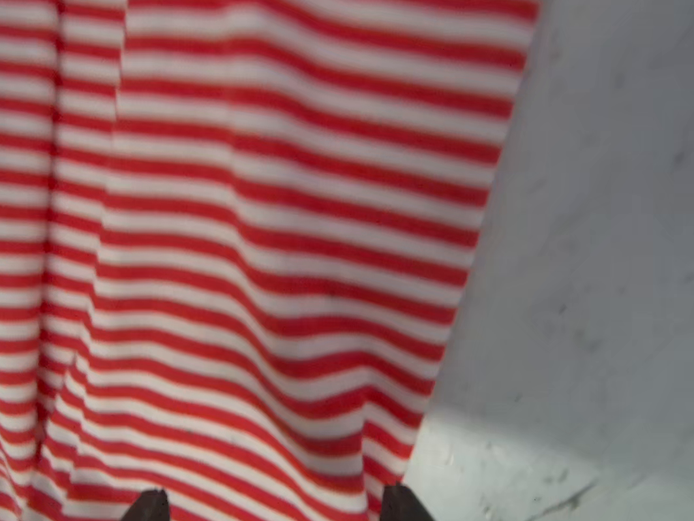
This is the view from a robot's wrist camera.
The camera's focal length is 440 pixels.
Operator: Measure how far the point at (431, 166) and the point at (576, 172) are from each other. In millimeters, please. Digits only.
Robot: 33
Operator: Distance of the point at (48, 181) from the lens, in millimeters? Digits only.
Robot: 112
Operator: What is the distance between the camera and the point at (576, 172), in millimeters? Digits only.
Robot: 112
